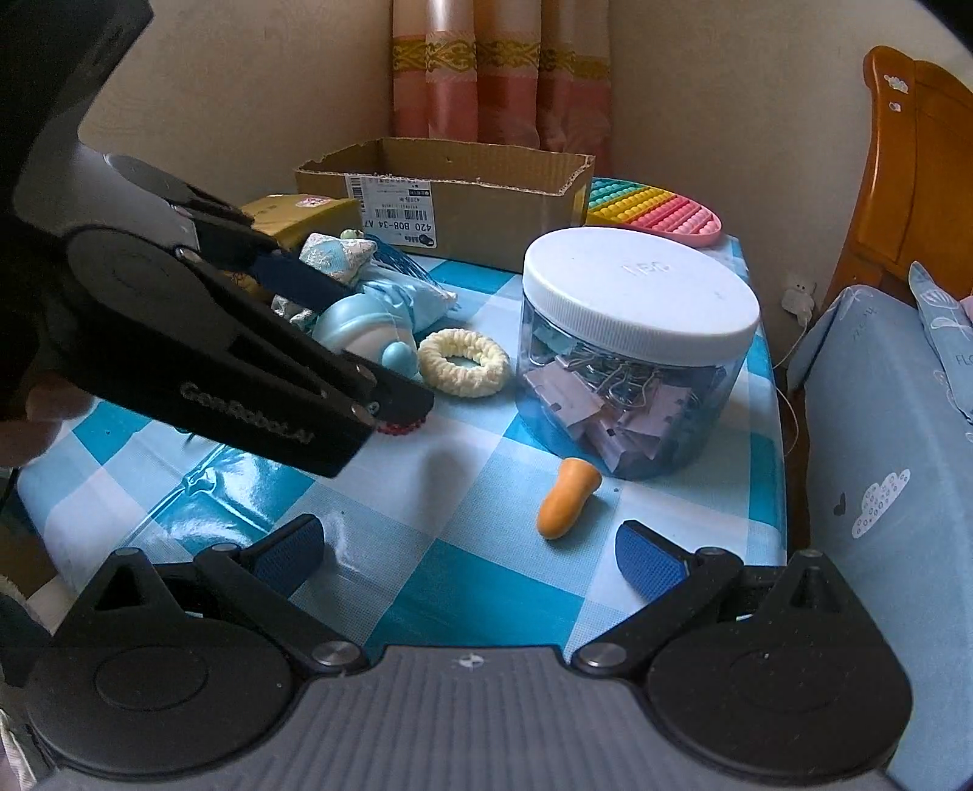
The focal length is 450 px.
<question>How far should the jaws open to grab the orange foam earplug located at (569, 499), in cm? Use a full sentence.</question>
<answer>The estimated width of the orange foam earplug located at (569, 499) is 1.4 cm.</answer>
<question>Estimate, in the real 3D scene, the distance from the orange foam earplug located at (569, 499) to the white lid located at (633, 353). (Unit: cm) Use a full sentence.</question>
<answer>distance from the orange foam earplug located at (569, 499) to the white lid located at (633, 353) is roughly 5.4 cm</answer>
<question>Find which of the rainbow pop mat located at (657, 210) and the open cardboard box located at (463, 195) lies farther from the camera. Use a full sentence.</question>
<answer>Measured from the camera, the farther of the rainbow pop mat located at (657, 210) and the open cardboard box located at (463, 195) is the rainbow pop mat.</answer>
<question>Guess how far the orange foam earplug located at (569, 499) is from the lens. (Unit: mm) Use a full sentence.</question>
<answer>The orange foam earplug located at (569, 499) lies at roughly 151 mm from the camera.</answer>
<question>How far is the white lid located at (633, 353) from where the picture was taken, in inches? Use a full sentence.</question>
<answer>The depth of the white lid located at (633, 353) is 5.4 in.</answer>
